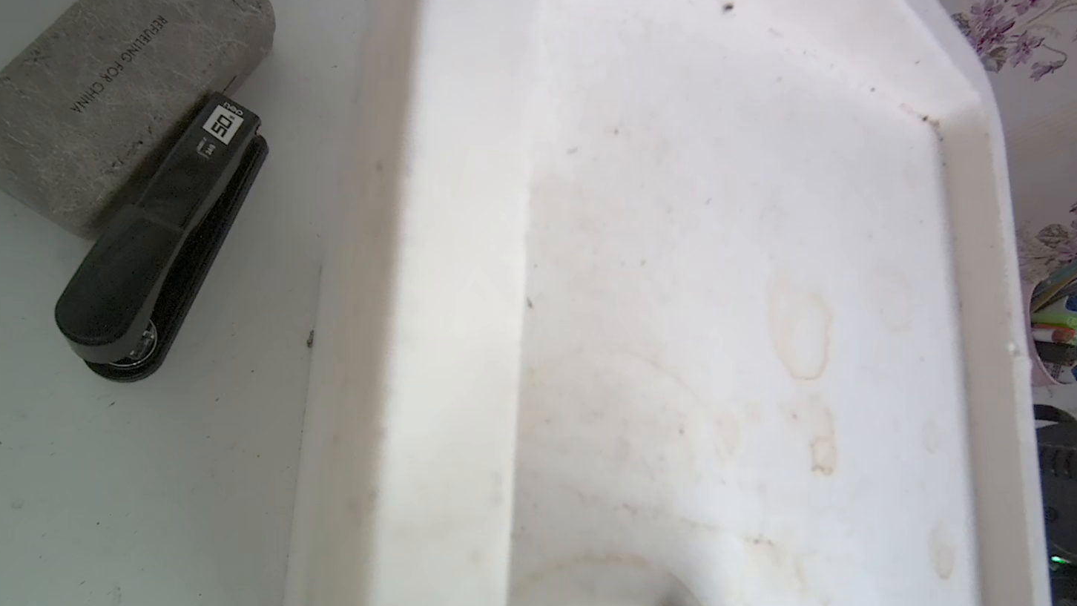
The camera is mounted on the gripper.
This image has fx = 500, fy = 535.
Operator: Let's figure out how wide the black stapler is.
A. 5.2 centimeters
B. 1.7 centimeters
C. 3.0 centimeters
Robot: A
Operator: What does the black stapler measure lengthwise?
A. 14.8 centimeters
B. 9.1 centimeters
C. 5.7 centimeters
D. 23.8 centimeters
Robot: A
